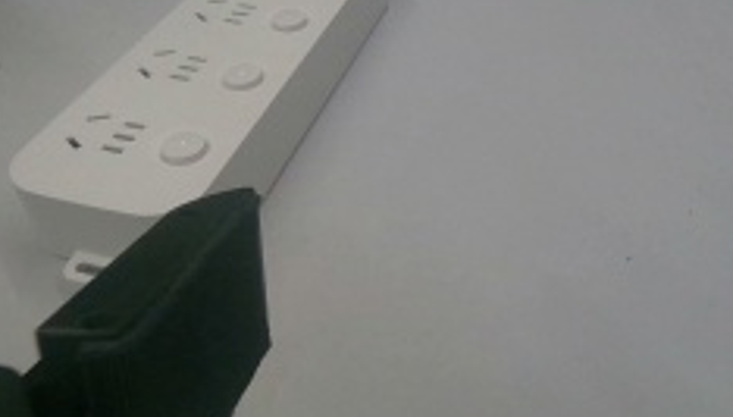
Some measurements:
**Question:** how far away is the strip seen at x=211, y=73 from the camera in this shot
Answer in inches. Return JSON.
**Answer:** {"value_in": 10.4}

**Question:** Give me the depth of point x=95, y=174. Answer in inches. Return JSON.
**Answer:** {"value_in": 8.9}

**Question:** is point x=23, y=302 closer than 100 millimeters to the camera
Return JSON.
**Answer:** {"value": false}

